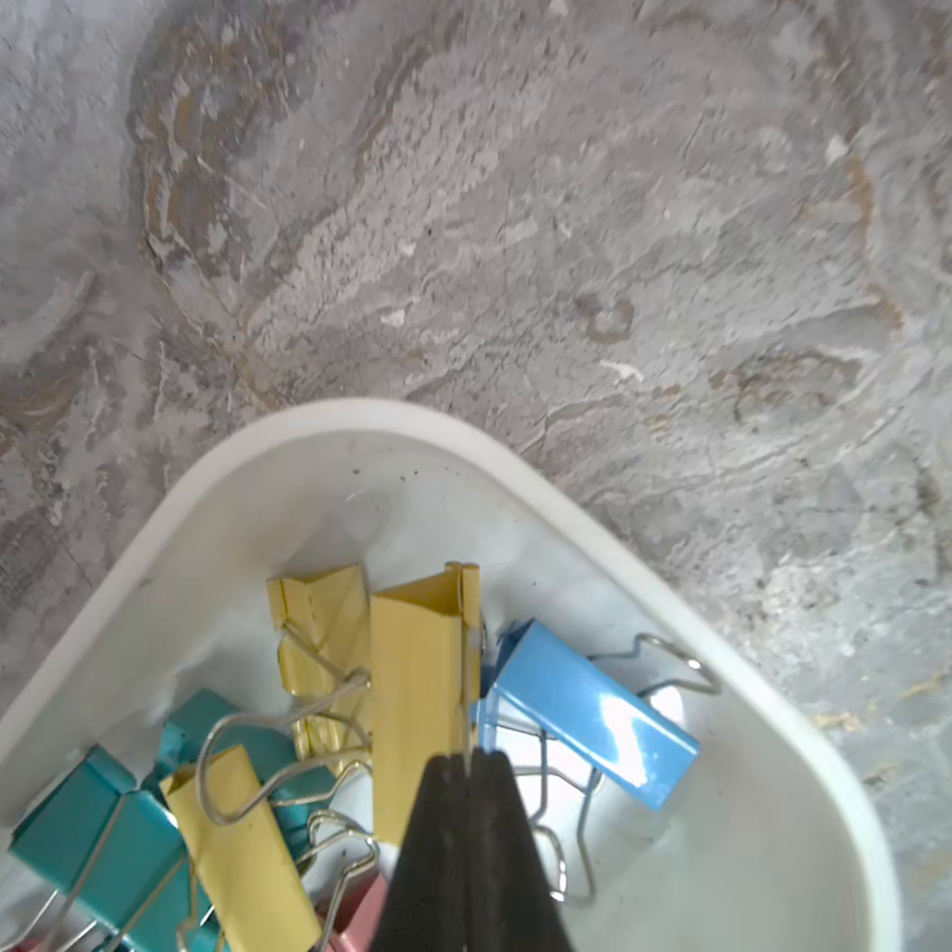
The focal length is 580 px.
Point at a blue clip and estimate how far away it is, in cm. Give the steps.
Pixel: (547, 682)
Edges: (497, 674), (668, 796)
Size in pixels = √((668 - 497)² + (796 - 674)²) = 210 px
Real size ≈ 5.1 cm
Distance from the camera = focal length × real size / size in pixels = 580 × 5.1 / 210 = 14.1 cm
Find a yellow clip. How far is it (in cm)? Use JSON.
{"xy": [241, 856], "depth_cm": 15.2}
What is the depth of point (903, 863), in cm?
16.6
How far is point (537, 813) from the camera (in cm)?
17.2
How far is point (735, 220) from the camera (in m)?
0.163
